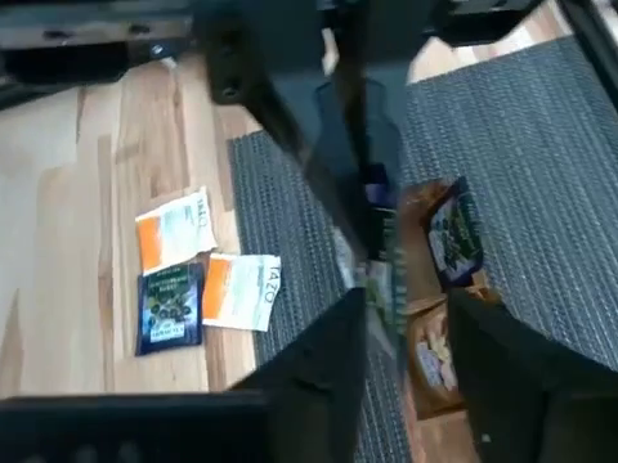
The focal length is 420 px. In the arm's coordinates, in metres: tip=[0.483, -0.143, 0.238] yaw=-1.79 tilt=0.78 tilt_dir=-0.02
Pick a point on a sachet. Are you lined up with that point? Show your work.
Sachet: at (376, 238)
Spot straight below the gripper: (414, 309)
Offset right in the picture ≈ -0.010 m
Offset up in the picture ≈ 0.021 m
Picture right, in the arm's axes = (cos(yaw), sin(yaw)) = (cos(-1.79), sin(-1.79)) = (-0.217, -0.976)
Picture up, in the arm's axes = (-sin(yaw), cos(yaw)) = (0.976, -0.217)
Move = offset right × picture right + offset up × picture up = -0.010 × (-0.217, -0.976) + 0.021 × (0.976, -0.217) = (0.023, 0.005) m
Target = tip + move = (0.483, -0.143) + (0.023, 0.005) = (0.506, -0.138) m
Length of the move = √(0.023² + 0.005²) = 0.024 m
Lined up (within 0.02 m)? 0.024 ≥ 0.02, so no
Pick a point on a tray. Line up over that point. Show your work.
Tray: at (440, 278)
Spot straight below the gripper: (414, 309)
Offset right in the picture ≈ 0.002 m
Offset up in the picture ≈ 0.069 m
Picture right, in the arm's axes = (cos(yaw), sin(yaw)) = (cos(-1.79), sin(-1.79)) = (-0.217, -0.976)
Picture up, in the arm's axes = (-sin(yaw), cos(yaw)) = (0.976, -0.217)
Move = offset right × picture right + offset up × picture up = 0.002 × (-0.217, -0.976) + 0.069 × (0.976, -0.217) = (0.067, -0.017) m
Target = tip + move = (0.483, -0.143) + (0.067, -0.017) = (0.550, -0.160) m
Length of the move = √(0.067² + (-0.017)²) = 0.069 m
Already lined up (within 0.02 m)? 0.069 ≥ 0.02, so no
